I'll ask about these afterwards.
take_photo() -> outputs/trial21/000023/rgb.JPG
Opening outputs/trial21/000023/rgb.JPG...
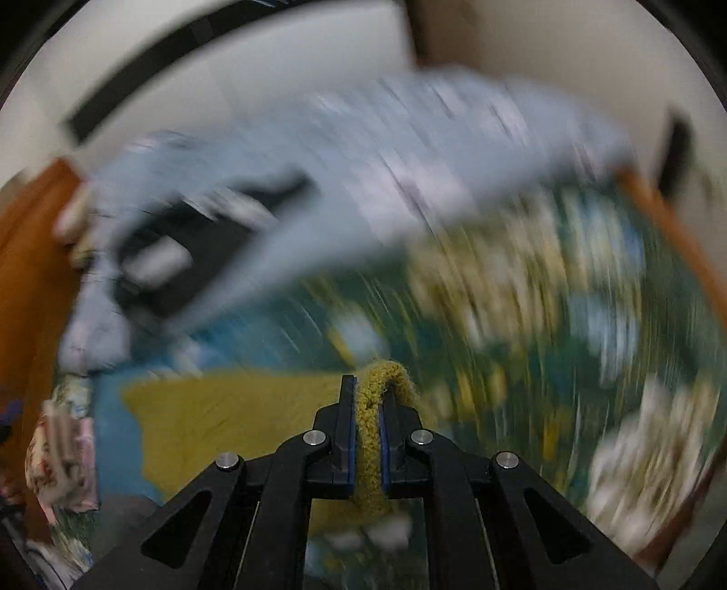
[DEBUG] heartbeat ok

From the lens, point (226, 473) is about 6.3 centimetres away.
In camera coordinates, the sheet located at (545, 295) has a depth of 33.8 centimetres.
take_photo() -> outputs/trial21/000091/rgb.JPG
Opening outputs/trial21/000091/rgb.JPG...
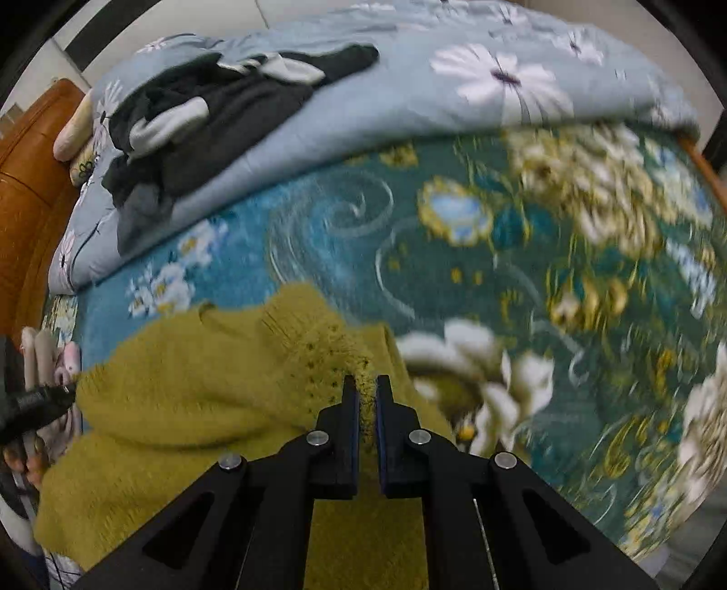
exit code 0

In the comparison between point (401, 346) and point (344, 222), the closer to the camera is point (401, 346).
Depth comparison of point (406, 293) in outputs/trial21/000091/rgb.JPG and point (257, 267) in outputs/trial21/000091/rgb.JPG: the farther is point (257, 267) in outputs/trial21/000091/rgb.JPG.
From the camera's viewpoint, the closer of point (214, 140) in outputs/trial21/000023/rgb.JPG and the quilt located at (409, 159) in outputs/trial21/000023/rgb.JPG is the quilt located at (409, 159) in outputs/trial21/000023/rgb.JPG.
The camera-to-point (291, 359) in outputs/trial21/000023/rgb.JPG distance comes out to 37.8 centimetres.
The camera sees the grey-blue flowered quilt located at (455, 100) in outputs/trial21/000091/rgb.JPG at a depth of 25.2 centimetres.
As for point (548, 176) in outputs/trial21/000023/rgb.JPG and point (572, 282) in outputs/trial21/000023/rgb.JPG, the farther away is point (548, 176) in outputs/trial21/000023/rgb.JPG.
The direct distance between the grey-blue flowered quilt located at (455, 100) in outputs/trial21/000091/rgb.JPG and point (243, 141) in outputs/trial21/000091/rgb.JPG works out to 26.7 centimetres.
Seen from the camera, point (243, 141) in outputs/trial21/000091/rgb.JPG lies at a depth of 28.4 centimetres.
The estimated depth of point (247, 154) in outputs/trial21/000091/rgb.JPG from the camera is 28.7 centimetres.
